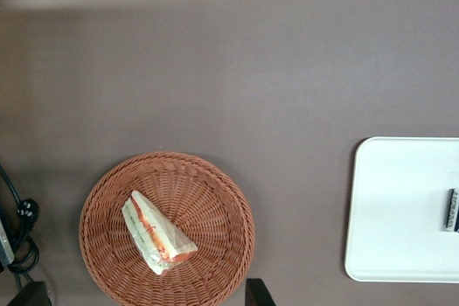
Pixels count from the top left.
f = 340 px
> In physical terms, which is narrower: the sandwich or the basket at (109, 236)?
the sandwich
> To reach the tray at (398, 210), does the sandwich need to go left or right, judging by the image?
right
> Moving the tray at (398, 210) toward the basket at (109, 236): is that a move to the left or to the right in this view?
left
